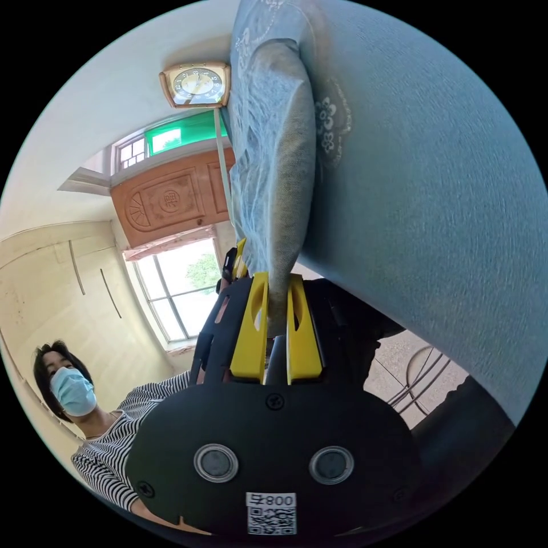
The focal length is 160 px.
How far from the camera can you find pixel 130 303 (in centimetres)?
282.3

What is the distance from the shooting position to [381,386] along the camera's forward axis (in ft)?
2.729

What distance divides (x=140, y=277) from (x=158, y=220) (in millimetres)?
2094

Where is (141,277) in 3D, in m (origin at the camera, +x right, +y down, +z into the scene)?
(-3.186, 0.002, 3.107)

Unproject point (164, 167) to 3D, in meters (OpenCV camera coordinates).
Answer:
(-1.479, -1.497, 1.577)

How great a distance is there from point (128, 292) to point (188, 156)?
10.584ft

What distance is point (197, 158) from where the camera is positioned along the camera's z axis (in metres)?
1.657

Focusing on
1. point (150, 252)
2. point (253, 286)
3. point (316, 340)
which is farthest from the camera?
point (150, 252)

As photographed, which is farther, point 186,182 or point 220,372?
point 186,182

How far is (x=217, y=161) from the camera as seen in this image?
1.744m

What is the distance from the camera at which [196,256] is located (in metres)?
3.243

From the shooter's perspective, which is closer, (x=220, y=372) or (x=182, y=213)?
(x=220, y=372)

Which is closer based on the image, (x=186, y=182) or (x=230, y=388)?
(x=230, y=388)

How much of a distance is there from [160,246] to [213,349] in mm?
3597

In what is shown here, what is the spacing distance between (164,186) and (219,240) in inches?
60.59

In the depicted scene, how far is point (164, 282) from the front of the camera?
329.5 centimetres

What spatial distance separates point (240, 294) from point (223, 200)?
2.335 m

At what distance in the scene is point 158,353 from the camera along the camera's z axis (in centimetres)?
334.4

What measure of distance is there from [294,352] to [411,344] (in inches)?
37.46

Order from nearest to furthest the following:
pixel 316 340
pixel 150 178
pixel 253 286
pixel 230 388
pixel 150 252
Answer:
pixel 230 388
pixel 316 340
pixel 253 286
pixel 150 178
pixel 150 252

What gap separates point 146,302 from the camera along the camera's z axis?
3320 mm

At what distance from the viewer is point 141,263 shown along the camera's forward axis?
9.847 feet

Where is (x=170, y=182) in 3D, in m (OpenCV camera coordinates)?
(-1.399, -1.301, 1.704)
